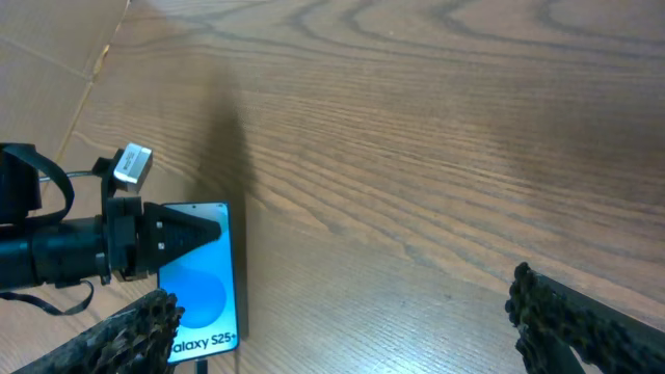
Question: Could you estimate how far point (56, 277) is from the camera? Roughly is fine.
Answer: 286 mm.

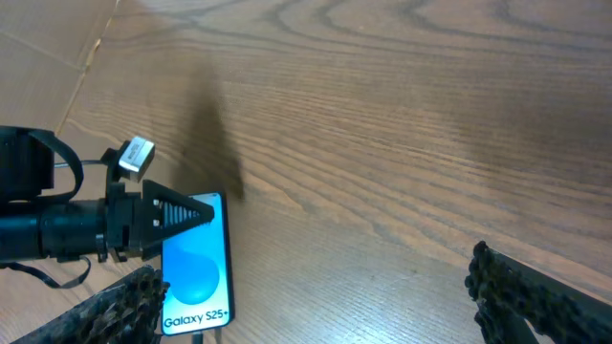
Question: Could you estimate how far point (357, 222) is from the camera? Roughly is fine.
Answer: 307 mm.

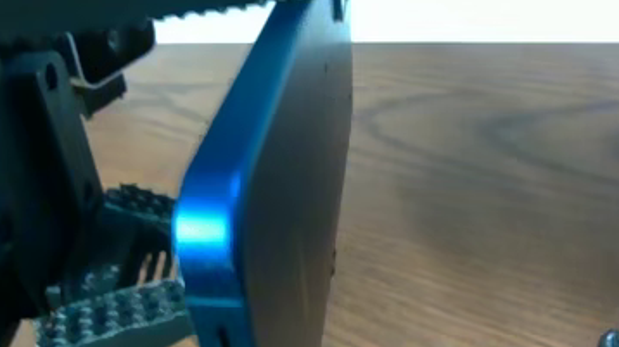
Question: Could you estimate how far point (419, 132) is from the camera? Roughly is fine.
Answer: 473 mm.

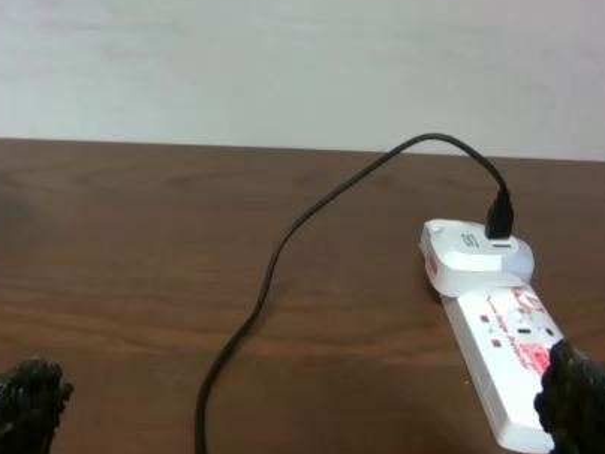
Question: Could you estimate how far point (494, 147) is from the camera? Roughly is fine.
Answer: 625 mm.

